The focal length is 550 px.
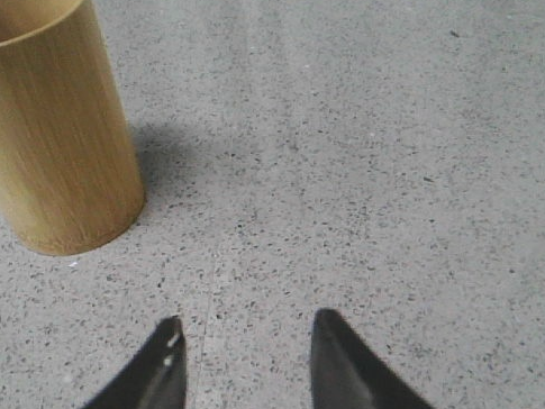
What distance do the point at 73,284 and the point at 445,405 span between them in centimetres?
19.0

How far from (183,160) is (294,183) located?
76 millimetres

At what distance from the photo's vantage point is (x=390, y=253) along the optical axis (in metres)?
0.298

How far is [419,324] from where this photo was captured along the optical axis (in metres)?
0.268

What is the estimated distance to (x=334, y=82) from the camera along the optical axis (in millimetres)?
412

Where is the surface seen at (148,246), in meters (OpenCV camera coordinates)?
(-0.069, 0.024, 0.306)

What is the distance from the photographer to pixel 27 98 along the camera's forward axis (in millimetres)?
231

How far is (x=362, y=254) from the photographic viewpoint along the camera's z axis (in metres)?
0.298

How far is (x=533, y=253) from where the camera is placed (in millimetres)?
294

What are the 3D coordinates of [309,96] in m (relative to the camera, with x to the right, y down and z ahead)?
(0.027, -0.078, 0.402)

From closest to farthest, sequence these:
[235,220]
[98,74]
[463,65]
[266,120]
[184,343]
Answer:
[184,343] < [98,74] < [235,220] < [266,120] < [463,65]

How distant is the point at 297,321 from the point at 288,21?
0.298m

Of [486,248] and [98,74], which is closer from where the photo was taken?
[98,74]

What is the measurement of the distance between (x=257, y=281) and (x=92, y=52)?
13.8cm

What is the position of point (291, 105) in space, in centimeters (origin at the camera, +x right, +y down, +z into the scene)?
(1.4, -7.1, 39.5)

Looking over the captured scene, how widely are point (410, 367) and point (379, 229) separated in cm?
8.2

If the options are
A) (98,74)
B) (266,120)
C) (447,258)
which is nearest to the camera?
(98,74)

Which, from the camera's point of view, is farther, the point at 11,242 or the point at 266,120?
the point at 266,120

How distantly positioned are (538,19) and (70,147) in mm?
389

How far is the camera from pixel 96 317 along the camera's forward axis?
27.5cm

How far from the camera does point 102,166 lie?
27.8 centimetres

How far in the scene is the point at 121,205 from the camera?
0.996 feet
